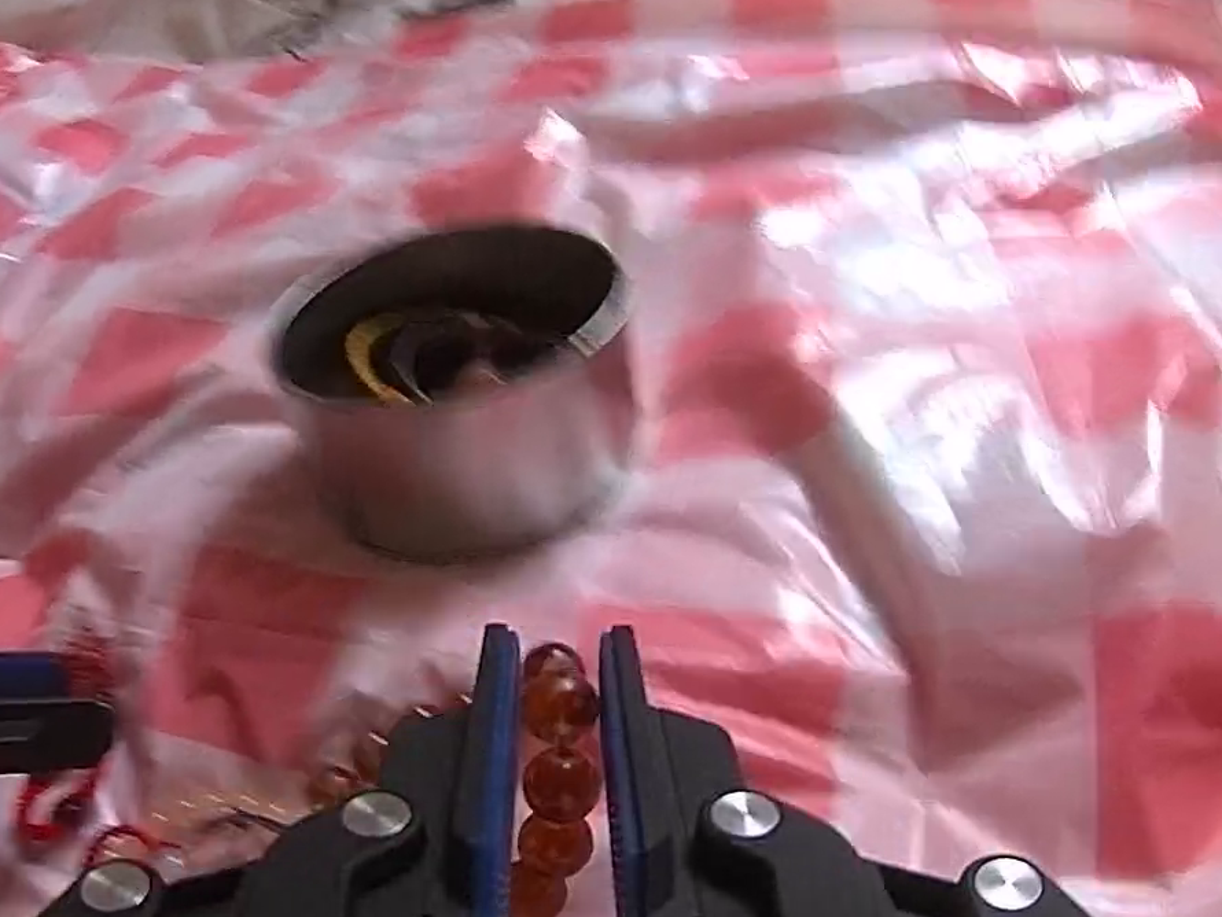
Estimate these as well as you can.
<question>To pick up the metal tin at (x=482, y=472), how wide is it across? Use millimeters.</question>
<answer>86 mm</answer>
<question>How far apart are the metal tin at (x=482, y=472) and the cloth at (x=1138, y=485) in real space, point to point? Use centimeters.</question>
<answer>15.7 cm</answer>
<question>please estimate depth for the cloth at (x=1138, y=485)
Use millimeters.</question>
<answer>162 mm</answer>
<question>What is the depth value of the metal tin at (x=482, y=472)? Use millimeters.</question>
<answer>201 mm</answer>
